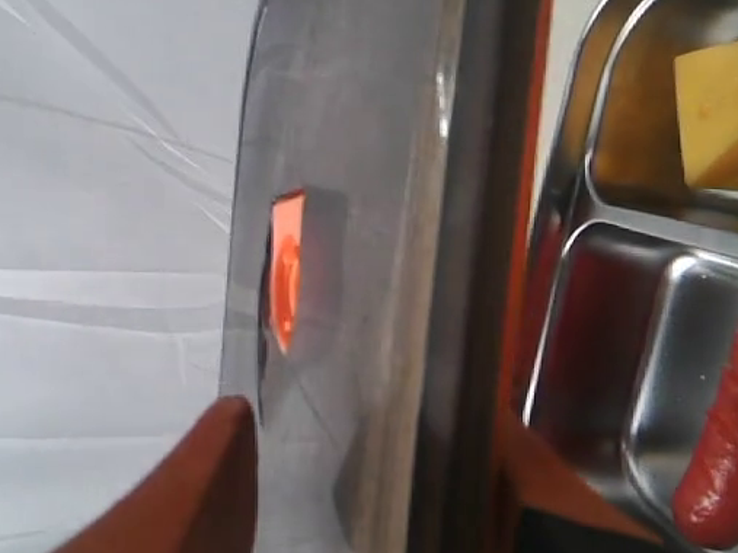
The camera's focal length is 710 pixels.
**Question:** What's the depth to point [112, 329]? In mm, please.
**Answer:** about 630 mm

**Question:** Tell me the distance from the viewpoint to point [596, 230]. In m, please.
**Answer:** about 0.305 m

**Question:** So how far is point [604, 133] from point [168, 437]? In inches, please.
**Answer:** about 20.0 in

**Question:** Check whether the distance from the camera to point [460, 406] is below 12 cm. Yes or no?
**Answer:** yes

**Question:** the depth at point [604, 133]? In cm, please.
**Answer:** about 29.9 cm

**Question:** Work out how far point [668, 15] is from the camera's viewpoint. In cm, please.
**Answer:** about 27.3 cm

